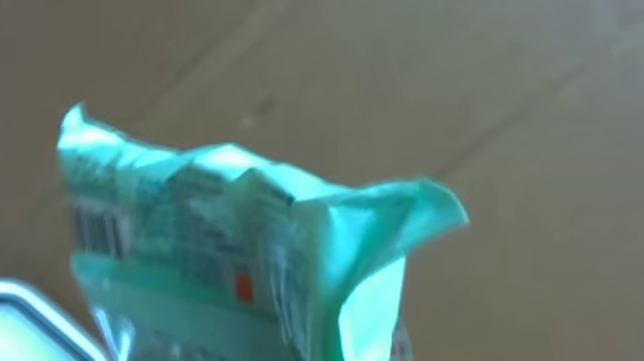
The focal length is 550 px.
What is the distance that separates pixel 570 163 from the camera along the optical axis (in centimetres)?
31.9

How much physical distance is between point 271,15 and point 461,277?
19.8cm

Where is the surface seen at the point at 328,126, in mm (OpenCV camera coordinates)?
(4, -32, 328)

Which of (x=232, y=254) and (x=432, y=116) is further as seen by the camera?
(x=432, y=116)

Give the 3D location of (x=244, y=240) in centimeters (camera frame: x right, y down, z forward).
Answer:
(-1.3, 1.0, 9.3)

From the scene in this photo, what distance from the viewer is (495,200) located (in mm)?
331

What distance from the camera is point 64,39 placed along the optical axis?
12.77 inches

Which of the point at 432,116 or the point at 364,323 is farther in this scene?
the point at 432,116

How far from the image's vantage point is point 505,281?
0.343 meters

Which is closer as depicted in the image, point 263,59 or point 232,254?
point 232,254

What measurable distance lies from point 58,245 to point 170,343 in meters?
0.274

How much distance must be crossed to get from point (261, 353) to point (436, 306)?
271 millimetres

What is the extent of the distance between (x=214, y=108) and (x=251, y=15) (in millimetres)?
58

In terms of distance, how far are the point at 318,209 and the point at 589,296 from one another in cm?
31.9

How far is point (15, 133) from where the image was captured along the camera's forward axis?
337 millimetres

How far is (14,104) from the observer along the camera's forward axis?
33.4cm

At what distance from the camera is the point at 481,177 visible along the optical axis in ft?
1.076

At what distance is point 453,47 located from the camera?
0.311 m

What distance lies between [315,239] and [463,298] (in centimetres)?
29.1

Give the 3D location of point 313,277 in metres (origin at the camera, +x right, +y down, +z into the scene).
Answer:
(-0.001, 0.014, 0.080)

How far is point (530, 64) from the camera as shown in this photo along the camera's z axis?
12.11 inches
